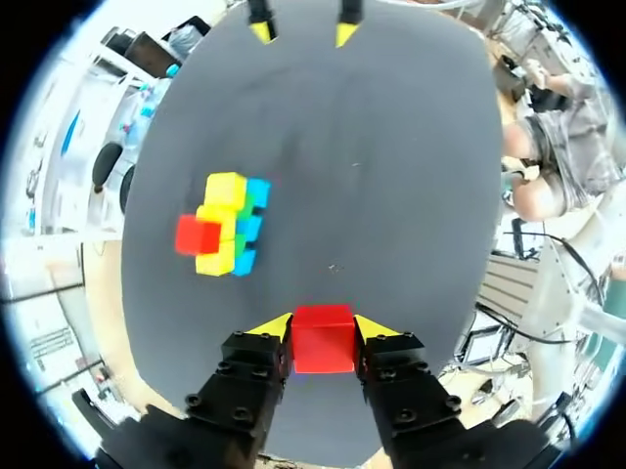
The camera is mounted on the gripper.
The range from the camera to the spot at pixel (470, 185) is 22.8 cm.
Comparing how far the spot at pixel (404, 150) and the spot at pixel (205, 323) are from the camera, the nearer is the spot at pixel (404, 150).
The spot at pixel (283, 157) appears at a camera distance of 25.4 cm.
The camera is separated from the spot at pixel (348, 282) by 24.9 cm.
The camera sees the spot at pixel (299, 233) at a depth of 25.4 cm.
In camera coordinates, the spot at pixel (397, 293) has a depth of 24.3 cm.
